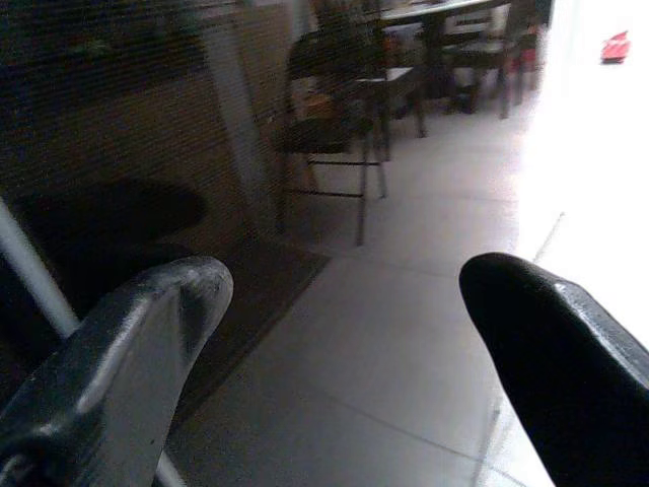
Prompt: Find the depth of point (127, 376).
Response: Approximately 2.4 in.

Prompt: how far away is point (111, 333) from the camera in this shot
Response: Approximately 2.5 in.

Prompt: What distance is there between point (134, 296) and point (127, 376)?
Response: Approximately 0.6 in.

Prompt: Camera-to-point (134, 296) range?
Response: Approximately 2.7 in.

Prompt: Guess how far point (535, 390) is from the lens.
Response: Approximately 2.9 in.

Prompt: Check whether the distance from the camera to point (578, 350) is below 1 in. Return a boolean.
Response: False

